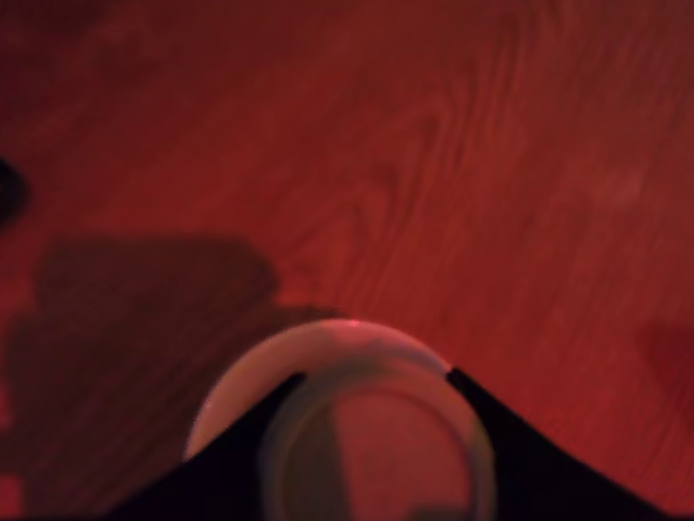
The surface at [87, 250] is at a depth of 24 cm.
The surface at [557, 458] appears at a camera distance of 10 cm.
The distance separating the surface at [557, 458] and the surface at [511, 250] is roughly 19 cm.
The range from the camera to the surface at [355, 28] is 31 cm.
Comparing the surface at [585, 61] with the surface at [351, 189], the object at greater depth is the surface at [585, 61].
